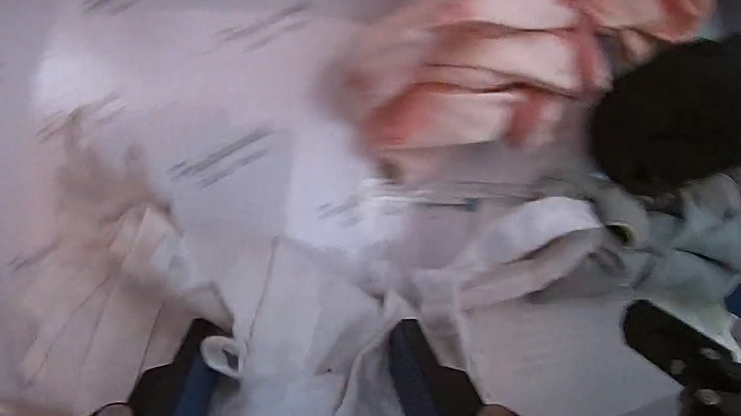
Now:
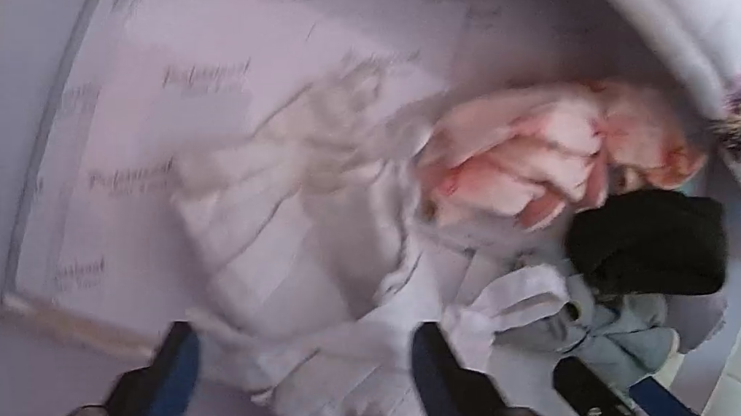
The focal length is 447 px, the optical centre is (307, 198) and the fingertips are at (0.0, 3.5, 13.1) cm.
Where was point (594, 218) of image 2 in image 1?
[609, 109]
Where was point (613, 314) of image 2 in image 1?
[675, 219]
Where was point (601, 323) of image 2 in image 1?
[664, 235]
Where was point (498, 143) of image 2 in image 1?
[426, 53]
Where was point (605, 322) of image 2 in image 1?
[669, 232]
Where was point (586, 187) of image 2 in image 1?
[578, 72]
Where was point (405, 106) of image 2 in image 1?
[320, 65]
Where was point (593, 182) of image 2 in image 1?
[586, 63]
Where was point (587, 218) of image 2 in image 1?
[603, 112]
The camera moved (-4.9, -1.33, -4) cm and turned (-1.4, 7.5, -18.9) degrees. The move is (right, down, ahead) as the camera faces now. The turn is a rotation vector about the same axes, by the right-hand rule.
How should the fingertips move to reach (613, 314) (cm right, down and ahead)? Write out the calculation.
In image 1: (675, 219)
Lens distortion: large, but it has little effect on this depth
With the camera's turn undone = (675, 219) rotated by (1.4, -7.5, 18.9) degrees = (564, 305)
Disparity in x = 564 - 613 = -49 px
Pixels from centre = 564 - 307 = 257 px
Depth = (focal length * move right - pixels from centre * move ahead) / disparity = (447 * (-4.9) - 257 * (-4)) / (-49) = (-2190.3 - (-1028)) / (-49) = -1162.3 / (-49) = 23.7 cm
Right of the camera ~ 20.1 cm
Down from the camera ~ 7.6 cm
From the fingertips = (right, down, depth) - fingertips = (20.1, 7.6, 23.7) - (0.0, 3.5, 13.1) = (20.1, 4.1, 10.6) cm
Would closing now pinch that exact spot? no
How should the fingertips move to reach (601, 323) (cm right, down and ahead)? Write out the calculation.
In image 1: (664, 235)
Lens distortion: large, but it has little effect on this depth
With the camera's turn undone = (664, 235) rotated by (1.4, -7.5, 18.9) degrees = (551, 316)
Disparity in x = 551 - 601 = -50 px
Pixels from centre = 551 - 307 = 244 px
Depth = (focal length * move right - pixels from centre * move ahead) / disparity = (447 * (-4.9) - 244 * (-4)) / (-50) = (-2190.3 - (-976)) / (-50) = -1214.3 / (-50) = 24.3 cm
Right of the camera ~ 19.6 cm
Down from the camera ~ 8.3 cm
From the fingertips = (right, down, depth) - fingertips = (19.6, 8.3, 24.3) - (0.0, 3.5, 13.1) = (19.6, 4.8, 11.2) cm
Would closing now pinch that exact spot? no
